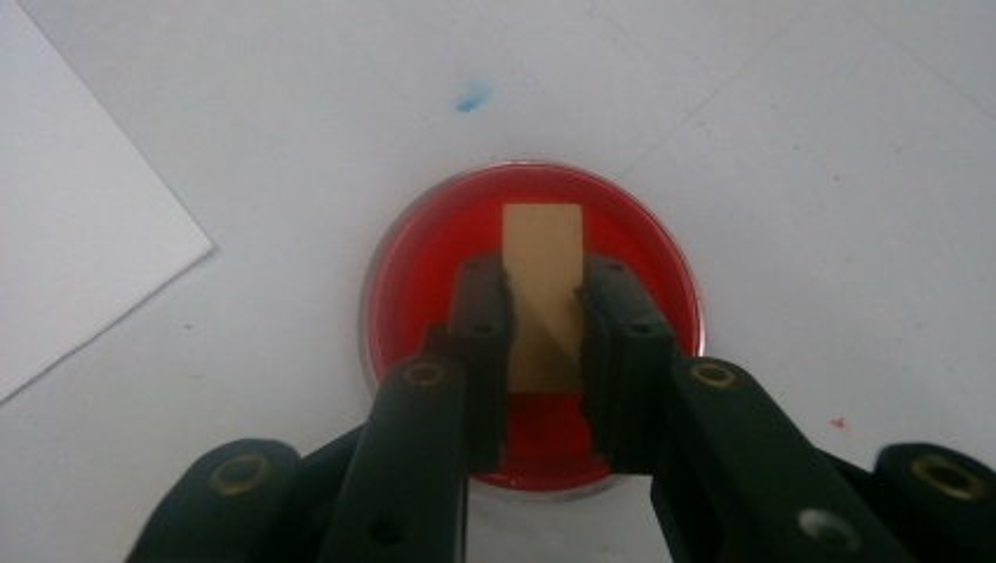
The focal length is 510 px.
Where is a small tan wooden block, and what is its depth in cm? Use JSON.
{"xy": [541, 228], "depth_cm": 9.4}
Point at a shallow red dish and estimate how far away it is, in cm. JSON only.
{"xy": [447, 228], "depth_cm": 12.3}
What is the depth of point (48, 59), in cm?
14.2
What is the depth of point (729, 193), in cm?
14.4
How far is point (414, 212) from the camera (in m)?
0.12
